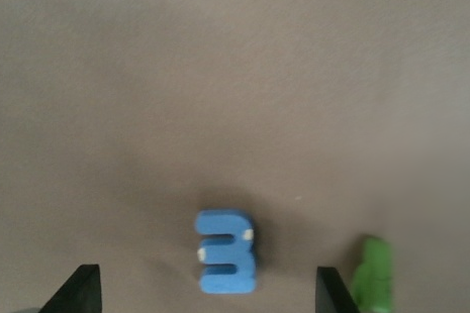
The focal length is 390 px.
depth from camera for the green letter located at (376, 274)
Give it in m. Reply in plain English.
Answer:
Looks like 0.156 m.
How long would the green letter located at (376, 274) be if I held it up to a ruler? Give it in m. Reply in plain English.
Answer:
0.031 m end to end.
